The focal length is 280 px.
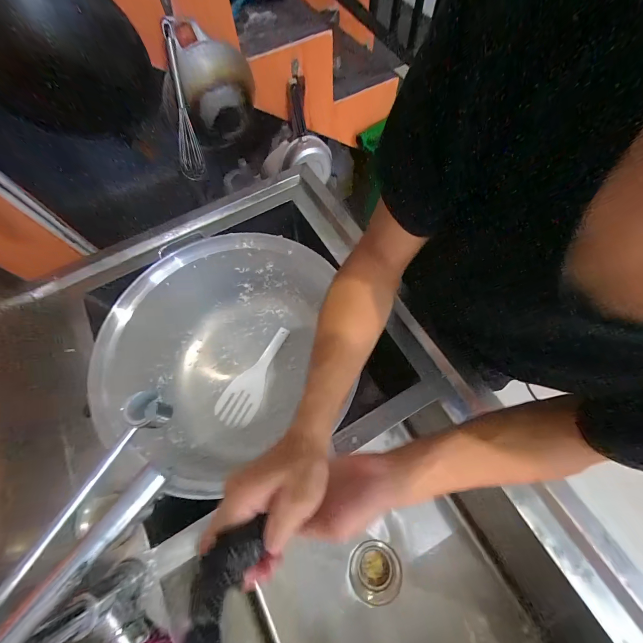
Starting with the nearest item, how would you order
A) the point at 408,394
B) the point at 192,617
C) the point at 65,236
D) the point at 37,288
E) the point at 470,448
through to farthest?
the point at 192,617
the point at 470,448
the point at 408,394
the point at 37,288
the point at 65,236

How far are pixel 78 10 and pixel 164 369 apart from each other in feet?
2.293

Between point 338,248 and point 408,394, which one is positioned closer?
point 408,394

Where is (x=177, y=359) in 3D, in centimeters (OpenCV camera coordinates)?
(-34.8, 9.3, 68.0)

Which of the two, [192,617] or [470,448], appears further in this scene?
[470,448]

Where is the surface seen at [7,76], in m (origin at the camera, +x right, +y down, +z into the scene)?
(-0.670, -0.524, 0.602)

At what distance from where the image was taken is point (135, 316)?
58.2cm

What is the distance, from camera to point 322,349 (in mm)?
320

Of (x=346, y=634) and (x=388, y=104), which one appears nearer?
(x=346, y=634)

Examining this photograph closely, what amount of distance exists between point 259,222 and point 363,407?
470 millimetres

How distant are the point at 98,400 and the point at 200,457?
20.5 centimetres

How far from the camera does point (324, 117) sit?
107.7 centimetres

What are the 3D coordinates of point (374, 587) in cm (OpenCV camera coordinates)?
(11.9, 59.7, 63.2)

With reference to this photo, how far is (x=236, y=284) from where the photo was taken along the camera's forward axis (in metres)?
0.703

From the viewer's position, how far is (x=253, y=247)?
60.6cm

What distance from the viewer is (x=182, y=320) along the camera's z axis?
2.236 ft

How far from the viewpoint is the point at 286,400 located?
66.6cm

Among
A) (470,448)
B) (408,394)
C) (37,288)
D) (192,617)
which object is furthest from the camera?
(37,288)

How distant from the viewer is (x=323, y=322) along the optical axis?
0.330m

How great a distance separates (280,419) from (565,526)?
510mm

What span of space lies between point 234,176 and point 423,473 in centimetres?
133.2

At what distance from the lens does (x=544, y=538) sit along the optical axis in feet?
1.322

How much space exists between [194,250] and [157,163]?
0.659m
